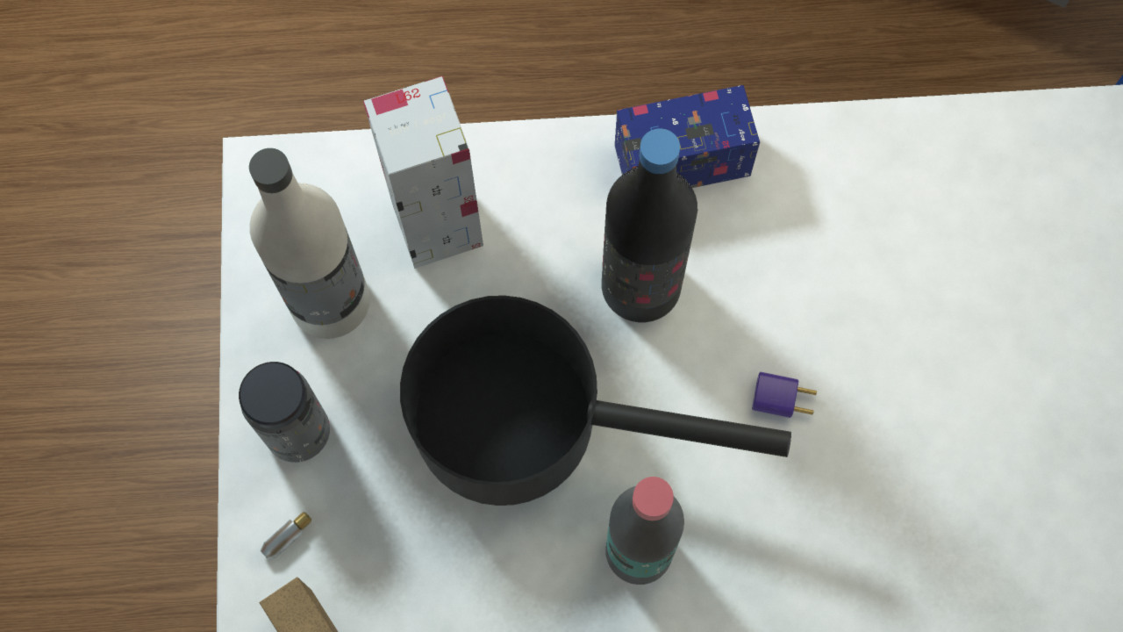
I want to know how far the plug at (285, 536) is from the camera.
A. 1.3 meters
B. 0.8 meters
C. 2.3 meters
D. 3.9 meters

A.

I want to know how far the bottle at (644, 531) is from the camera.
A. 0.5 meters
B. 2.5 meters
C. 1.1 meters
D. 5.4 meters

C.

how far is point (859, 294) from the bottle at (644, 531) in real life
A. 0.7 meters
B. 0.2 meters
C. 1.4 meters
D. 0.4 meters

D.

